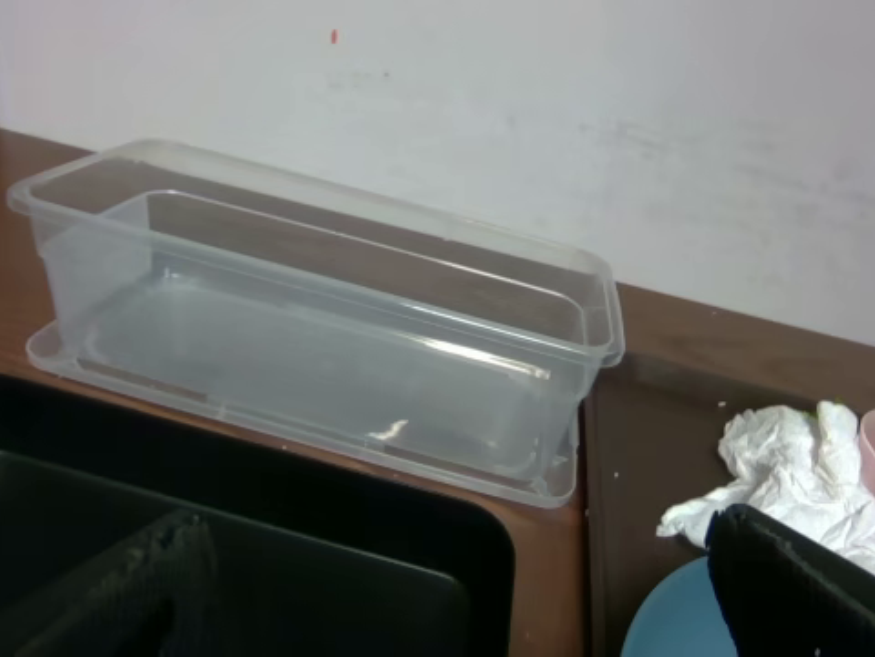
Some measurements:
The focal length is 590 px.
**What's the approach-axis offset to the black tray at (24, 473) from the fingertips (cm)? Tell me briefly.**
That'd be 14.8 cm.

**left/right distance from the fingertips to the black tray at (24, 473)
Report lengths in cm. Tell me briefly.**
20.5 cm to the left or so.

